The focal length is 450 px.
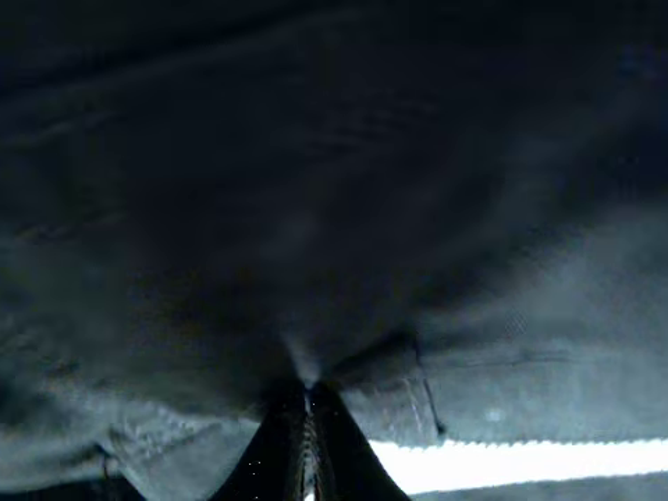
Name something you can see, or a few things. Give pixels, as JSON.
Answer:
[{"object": "pale strip", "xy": [555, 459]}]

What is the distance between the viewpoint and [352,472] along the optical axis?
60 mm

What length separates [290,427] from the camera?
7.4 cm

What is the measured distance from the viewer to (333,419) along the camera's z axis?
0.075 metres

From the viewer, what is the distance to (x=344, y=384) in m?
0.114

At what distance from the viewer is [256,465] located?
0.061 meters
